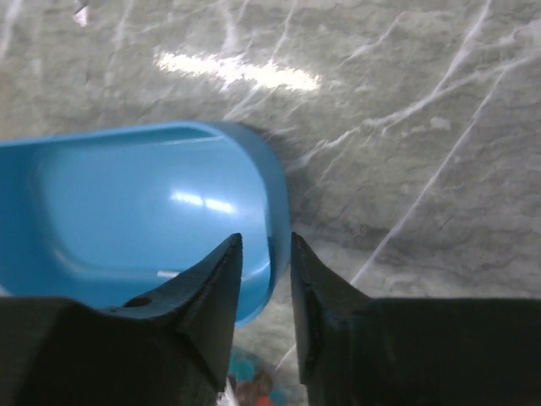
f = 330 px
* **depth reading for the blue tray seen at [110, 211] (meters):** 0.211
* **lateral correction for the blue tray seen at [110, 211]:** left
